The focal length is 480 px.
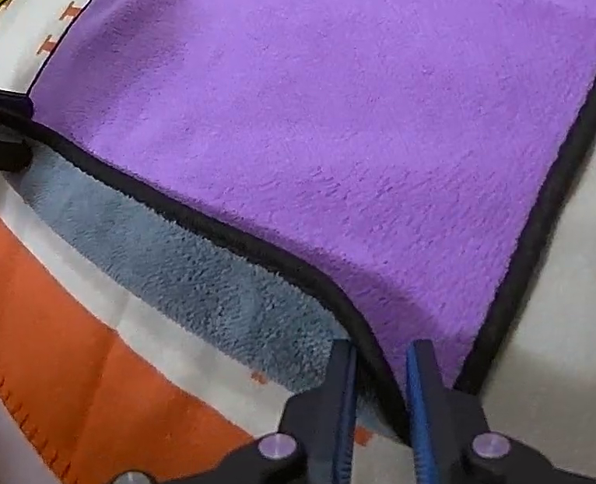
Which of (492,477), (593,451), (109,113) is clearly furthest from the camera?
(109,113)

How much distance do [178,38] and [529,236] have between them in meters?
0.180

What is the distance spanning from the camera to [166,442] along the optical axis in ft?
0.541

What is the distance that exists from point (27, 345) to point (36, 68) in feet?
0.599

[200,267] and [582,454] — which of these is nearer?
[582,454]

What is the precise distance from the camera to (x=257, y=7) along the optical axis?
0.197 metres

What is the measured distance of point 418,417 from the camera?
0.305ft

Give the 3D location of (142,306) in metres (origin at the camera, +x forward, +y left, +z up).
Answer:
(0.183, 0.063, -0.026)

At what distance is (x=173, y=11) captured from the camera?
21.9 centimetres

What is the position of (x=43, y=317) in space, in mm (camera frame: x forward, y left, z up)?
(207, 126, -37)

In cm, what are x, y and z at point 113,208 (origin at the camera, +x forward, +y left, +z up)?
(19.4, 7.9, 1.4)

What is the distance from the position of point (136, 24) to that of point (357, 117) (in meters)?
0.148

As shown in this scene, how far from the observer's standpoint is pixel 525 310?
0.129 metres

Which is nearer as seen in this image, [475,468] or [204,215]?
[475,468]

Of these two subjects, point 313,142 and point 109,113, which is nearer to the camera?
point 313,142

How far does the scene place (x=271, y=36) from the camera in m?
0.188

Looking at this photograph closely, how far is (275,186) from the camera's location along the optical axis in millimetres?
167

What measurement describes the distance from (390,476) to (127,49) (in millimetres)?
228

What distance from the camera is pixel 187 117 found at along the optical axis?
0.193 metres

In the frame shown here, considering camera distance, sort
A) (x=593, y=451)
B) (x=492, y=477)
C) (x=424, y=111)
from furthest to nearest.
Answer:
(x=424, y=111)
(x=593, y=451)
(x=492, y=477)

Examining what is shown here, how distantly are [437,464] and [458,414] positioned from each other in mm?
15

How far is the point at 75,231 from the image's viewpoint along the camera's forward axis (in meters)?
0.204

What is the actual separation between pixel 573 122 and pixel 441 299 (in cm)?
7.2
